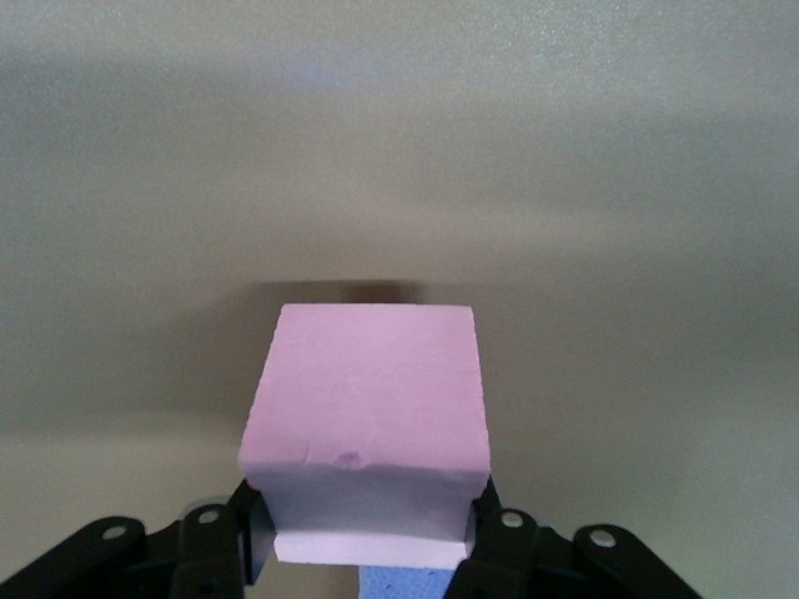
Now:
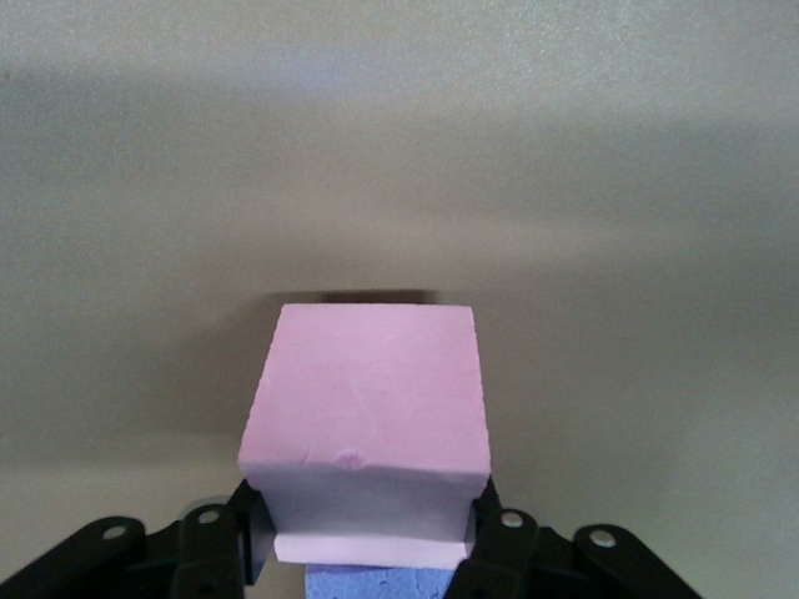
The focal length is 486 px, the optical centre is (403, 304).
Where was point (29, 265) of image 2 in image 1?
[120, 289]
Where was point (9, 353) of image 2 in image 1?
[97, 365]
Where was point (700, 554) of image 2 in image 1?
[706, 554]
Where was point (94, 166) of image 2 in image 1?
[182, 205]
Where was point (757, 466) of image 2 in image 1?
[761, 474]
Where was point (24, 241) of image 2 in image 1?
[118, 268]
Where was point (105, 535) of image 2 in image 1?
on the gripper
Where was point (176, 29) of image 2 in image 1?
[262, 90]
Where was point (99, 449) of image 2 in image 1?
[168, 450]
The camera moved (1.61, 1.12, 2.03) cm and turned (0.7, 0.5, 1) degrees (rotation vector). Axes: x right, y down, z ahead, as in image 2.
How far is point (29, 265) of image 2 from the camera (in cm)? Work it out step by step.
Same point in image 1: (120, 289)
Lens distortion: small
Without the rotation = (120, 289) rotated by (-0.7, -0.5, -1) degrees = (114, 300)
Shift in x = 114 - 29 = 85 px
Pixels from centre = 114 - 403 = -289 px
Depth = (focal length × move right - pixels from centre × move ahead) / shift = (486 × 1.61 - (-289) × 2.03) / 85 = (782.46 - (-586.67)) / 85 = 1369.13 / 85 = 16.1 cm
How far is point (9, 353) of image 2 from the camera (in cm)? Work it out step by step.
Same point in image 1: (97, 365)
Lens distortion: small
Without the rotation = (97, 365) rotated by (-0.7, -0.5, -1) degrees = (92, 377)
Shift in x = 92 - 9 = 83 px
Pixels from centre = 92 - 403 = -311 px
Depth = (focal length × move right - pixels from centre × move ahead) / shift = (486 × 1.61 - (-311) × 2.03) / 83 = (782.46 - (-631.33)) / 83 = 1413.79 / 83 = 17.0 cm
